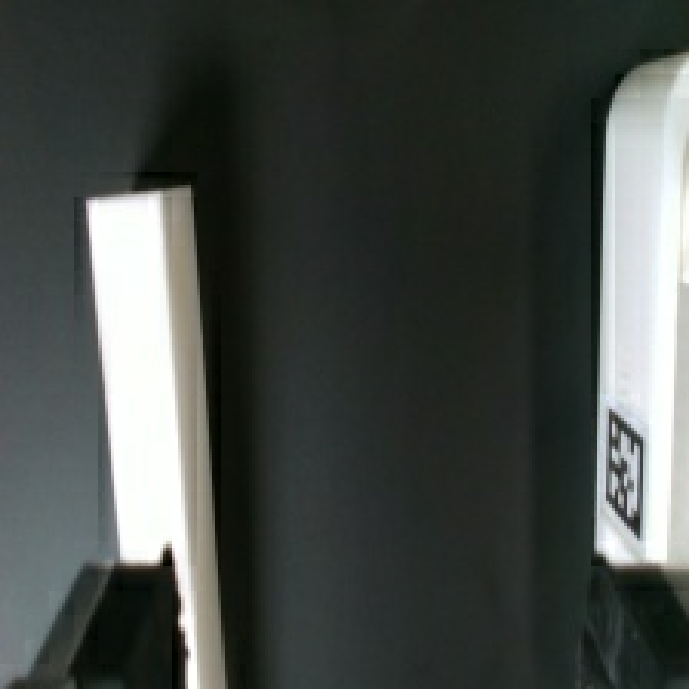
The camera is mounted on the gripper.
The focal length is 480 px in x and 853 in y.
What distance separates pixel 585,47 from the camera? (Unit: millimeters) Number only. 164
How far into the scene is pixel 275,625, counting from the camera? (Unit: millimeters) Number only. 182
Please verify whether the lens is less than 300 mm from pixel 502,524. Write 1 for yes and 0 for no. 1
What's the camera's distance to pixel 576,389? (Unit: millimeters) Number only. 177
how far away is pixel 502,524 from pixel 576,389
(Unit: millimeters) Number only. 38
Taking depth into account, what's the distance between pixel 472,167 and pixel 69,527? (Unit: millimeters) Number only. 158
